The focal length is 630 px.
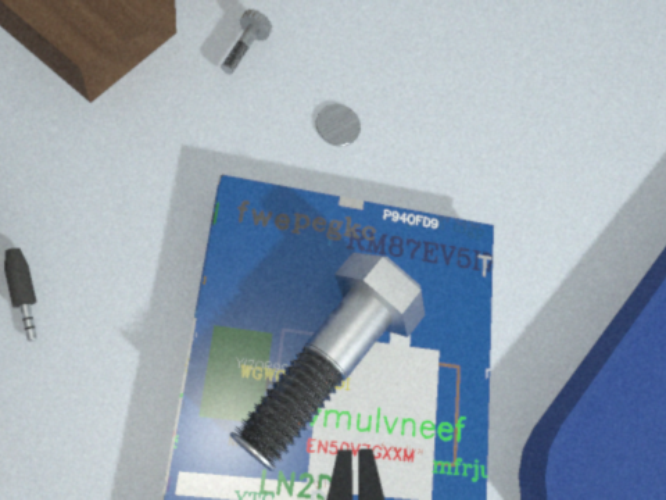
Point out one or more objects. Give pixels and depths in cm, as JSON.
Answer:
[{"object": "coin", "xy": [337, 125], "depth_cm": 28.5}, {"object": "bolt", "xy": [332, 353], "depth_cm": 21.6}, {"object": "block", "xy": [88, 36], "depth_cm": 24.5}, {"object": "book", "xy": [285, 303], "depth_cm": 24.4}, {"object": "plug", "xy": [21, 288], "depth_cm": 23.2}]

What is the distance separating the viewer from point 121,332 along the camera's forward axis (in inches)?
9.56

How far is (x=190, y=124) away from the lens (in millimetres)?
273

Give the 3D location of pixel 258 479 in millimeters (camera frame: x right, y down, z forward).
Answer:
(-26, 81, 224)

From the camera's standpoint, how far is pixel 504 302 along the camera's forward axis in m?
0.280

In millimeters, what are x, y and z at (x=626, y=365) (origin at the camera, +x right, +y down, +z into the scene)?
(133, 53, 281)

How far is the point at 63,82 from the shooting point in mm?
266

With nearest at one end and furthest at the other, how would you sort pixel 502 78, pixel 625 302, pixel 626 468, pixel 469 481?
pixel 469 481
pixel 626 468
pixel 625 302
pixel 502 78

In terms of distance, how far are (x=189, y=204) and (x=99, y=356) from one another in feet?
0.225

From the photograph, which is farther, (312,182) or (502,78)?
(502,78)

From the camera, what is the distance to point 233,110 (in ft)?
0.915

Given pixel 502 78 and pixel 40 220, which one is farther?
pixel 502 78

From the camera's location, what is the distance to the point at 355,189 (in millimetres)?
280

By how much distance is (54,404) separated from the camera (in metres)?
0.231

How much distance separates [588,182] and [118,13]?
0.227 m

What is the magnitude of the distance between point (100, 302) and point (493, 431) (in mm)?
166

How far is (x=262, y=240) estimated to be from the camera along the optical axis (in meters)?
0.249

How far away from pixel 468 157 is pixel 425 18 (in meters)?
0.077
